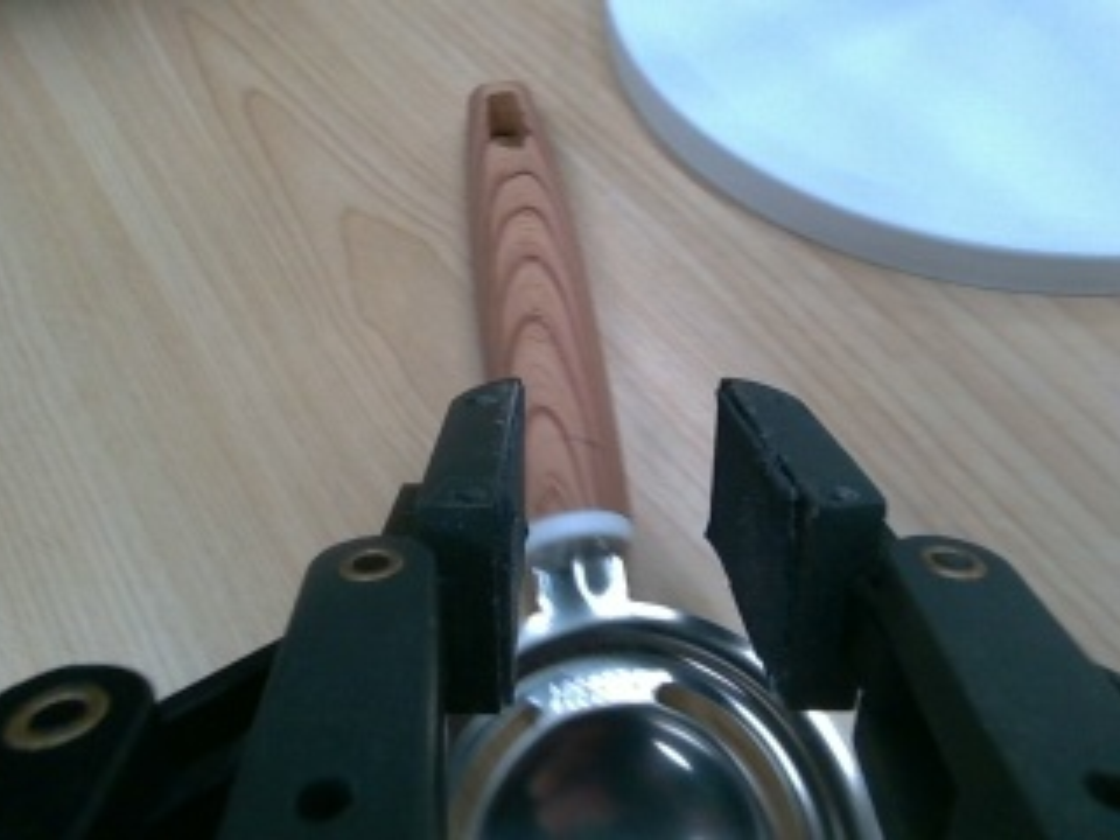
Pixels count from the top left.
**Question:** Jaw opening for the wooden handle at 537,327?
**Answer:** Maybe 2.2 centimetres.

